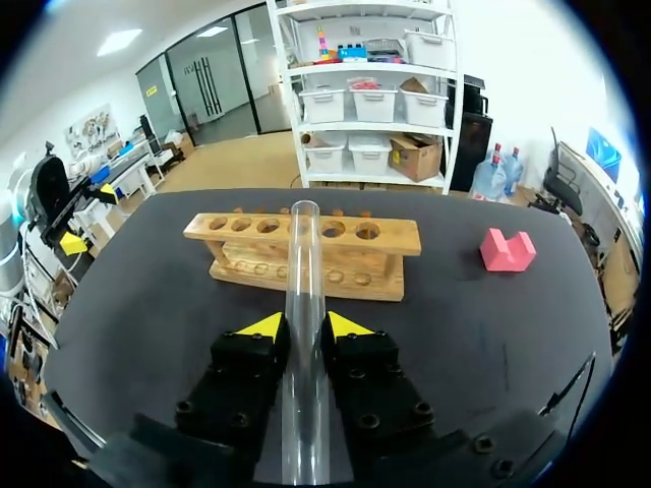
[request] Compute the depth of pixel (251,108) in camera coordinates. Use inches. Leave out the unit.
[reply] 114.3
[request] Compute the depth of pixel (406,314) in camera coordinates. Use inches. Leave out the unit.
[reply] 7.9
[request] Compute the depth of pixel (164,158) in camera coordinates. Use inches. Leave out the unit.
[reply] 106.1
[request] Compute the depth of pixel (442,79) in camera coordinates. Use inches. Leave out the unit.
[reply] 44.8
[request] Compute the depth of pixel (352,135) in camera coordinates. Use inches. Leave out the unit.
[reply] 60.0
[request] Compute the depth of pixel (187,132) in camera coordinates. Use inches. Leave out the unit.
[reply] 128.0
